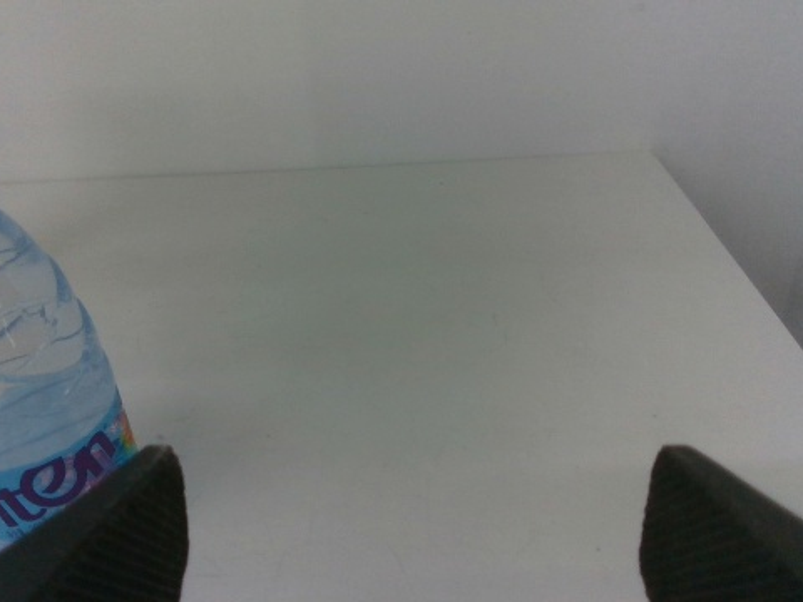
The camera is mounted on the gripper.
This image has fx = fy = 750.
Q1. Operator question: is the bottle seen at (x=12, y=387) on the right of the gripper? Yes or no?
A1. No.

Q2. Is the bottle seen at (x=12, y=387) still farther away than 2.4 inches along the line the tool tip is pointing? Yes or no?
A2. Yes.

